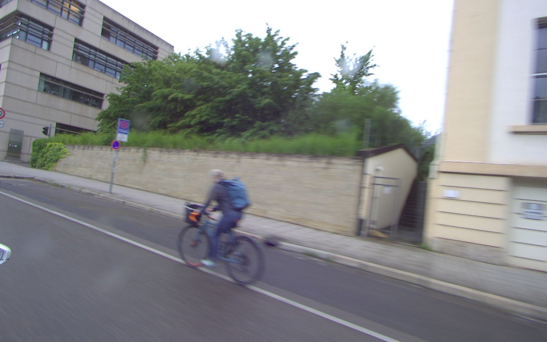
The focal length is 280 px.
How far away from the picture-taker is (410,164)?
55.2 ft

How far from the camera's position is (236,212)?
4.05 meters

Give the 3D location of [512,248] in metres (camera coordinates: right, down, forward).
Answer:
(6.81, 1.93, 8.03)

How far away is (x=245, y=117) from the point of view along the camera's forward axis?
60.1 ft

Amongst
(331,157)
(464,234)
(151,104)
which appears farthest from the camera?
(151,104)

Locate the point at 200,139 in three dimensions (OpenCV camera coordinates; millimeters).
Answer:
(-4353, -2233, 16517)

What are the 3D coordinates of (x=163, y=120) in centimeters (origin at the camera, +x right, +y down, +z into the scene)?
(-729, -365, 1844)

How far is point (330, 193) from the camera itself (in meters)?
9.89

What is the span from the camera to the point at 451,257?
8077 millimetres

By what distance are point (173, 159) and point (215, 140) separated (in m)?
2.46

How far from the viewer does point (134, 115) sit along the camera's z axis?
2078 cm

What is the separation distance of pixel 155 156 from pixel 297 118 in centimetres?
774

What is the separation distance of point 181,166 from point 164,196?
1.69 metres

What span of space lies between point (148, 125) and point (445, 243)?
64.2 feet

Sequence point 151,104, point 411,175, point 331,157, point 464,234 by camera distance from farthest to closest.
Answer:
point 151,104 → point 411,175 → point 331,157 → point 464,234

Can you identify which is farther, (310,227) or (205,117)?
(205,117)

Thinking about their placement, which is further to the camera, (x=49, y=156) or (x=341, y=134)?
(x=49, y=156)

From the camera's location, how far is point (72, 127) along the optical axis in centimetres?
2964

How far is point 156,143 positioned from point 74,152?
8003 mm

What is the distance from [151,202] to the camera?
11302 mm

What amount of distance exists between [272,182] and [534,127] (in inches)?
321

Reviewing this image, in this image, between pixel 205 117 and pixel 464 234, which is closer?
pixel 464 234

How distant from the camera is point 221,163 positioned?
41.1 ft
